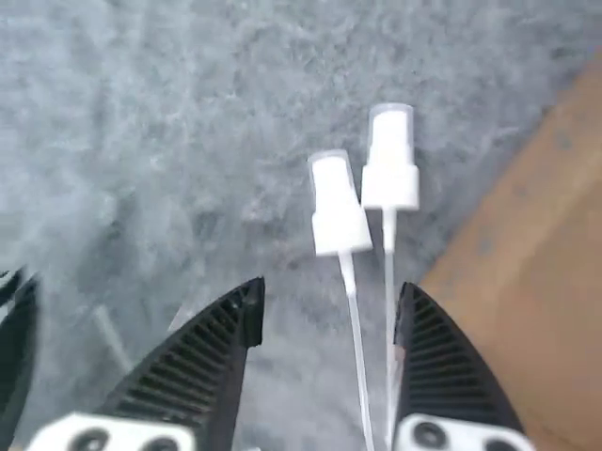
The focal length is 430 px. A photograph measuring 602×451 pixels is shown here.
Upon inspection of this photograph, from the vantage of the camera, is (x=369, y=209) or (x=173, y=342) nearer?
(x=173, y=342)

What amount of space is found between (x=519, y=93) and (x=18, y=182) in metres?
0.248

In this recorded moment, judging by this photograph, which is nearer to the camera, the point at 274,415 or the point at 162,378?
the point at 162,378

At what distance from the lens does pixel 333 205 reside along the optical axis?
0.207m

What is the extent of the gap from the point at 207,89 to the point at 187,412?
0.528 feet

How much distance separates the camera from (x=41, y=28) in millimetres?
202

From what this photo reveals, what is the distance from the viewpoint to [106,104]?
0.683 ft

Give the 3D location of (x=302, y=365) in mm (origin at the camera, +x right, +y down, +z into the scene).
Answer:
(2, 74, 224)

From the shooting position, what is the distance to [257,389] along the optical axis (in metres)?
0.224

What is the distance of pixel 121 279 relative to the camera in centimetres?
22.3

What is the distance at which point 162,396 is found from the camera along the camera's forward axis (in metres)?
0.086

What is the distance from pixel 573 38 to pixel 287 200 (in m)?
0.153

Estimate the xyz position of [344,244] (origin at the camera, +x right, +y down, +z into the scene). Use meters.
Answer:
(0.023, 0.010, 0.207)

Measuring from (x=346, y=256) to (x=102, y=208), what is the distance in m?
0.126

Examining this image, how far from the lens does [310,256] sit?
0.217 metres

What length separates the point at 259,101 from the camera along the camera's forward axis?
20.7 cm

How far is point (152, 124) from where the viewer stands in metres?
0.209

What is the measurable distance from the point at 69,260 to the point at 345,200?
14.6cm

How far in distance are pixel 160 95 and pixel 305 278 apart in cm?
11.5

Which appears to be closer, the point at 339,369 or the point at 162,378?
the point at 162,378

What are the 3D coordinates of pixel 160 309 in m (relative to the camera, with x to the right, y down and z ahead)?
(-0.072, 0.045, 0.224)
